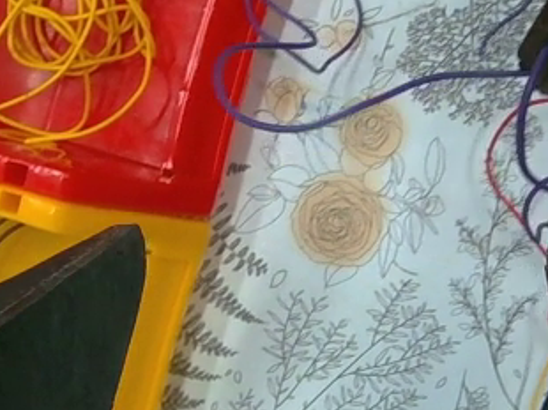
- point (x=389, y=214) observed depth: 29.7 cm
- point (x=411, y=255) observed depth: 29.8 cm
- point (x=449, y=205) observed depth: 29.4 cm
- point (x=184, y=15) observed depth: 29.5 cm
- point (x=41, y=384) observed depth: 10.8 cm
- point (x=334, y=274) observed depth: 30.2 cm
